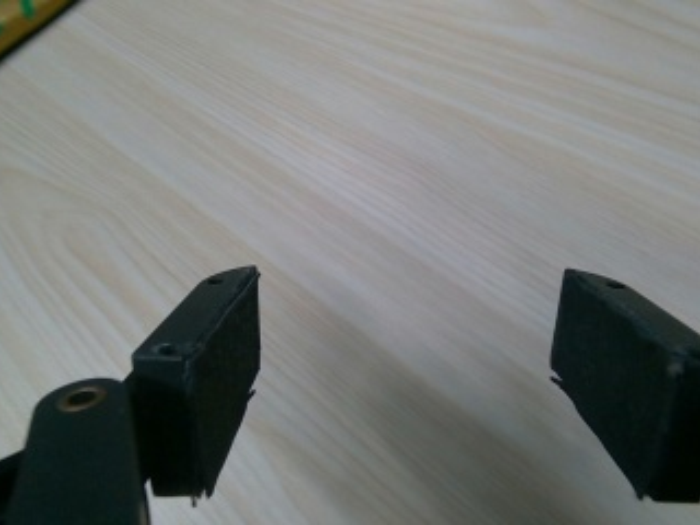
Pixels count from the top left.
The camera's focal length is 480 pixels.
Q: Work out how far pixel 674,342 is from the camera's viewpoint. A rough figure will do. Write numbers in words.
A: seven centimetres
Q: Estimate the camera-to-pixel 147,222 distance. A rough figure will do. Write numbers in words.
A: seventeen centimetres
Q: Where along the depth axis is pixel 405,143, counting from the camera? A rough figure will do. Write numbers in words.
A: sixteen centimetres
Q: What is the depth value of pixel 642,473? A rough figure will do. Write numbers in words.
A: seven centimetres
